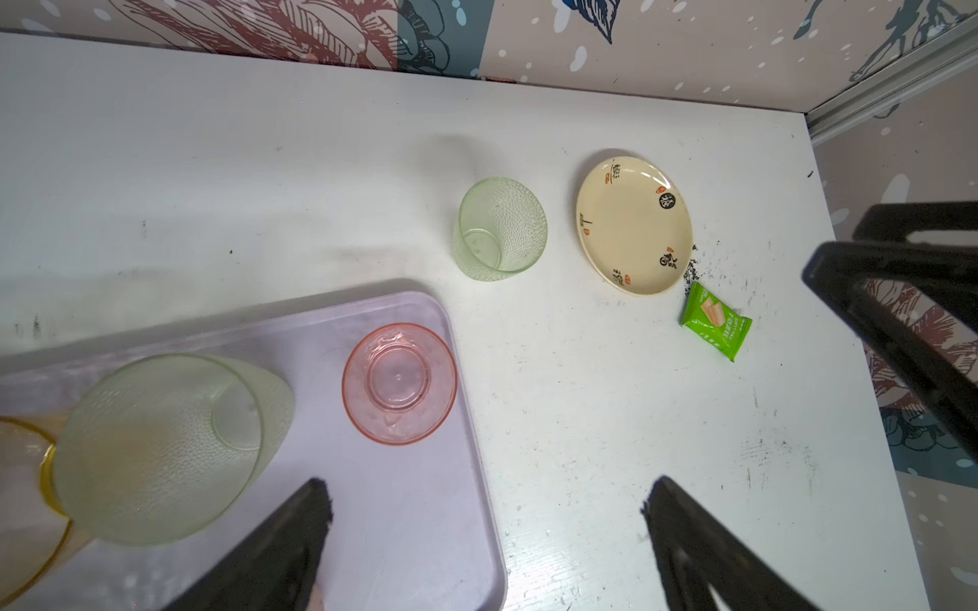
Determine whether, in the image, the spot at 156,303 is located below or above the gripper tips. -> above
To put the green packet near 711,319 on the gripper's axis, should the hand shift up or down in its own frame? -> down
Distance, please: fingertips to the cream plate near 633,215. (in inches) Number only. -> 14.8
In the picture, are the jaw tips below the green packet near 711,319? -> yes
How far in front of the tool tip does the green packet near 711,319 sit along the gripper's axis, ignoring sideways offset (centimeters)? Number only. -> 27.2
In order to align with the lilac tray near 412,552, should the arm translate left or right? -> left
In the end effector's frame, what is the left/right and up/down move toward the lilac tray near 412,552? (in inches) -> left 2.3 and down 8.4
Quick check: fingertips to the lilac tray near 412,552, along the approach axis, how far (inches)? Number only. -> 4.1
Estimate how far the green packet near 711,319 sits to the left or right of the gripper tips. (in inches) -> right 10.1
